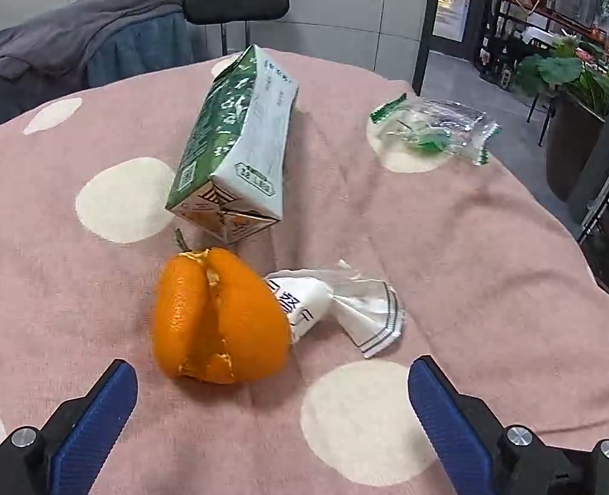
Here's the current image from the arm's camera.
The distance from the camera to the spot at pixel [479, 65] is 337 cm.
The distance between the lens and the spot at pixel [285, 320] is 16 cm.
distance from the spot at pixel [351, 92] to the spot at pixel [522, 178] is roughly 202 cm
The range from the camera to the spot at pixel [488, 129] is 21 cm.
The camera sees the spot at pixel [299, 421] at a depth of 15 cm.
